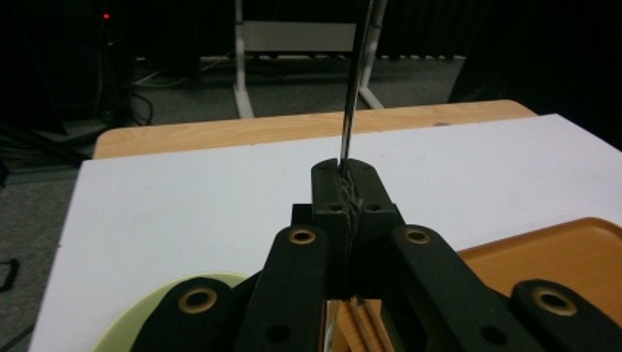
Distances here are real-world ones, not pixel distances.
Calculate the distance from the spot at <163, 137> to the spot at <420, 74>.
221.3cm

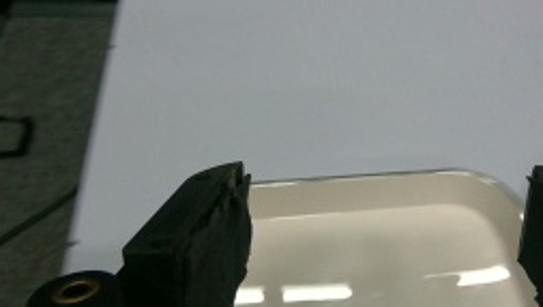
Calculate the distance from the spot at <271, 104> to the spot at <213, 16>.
8.1cm

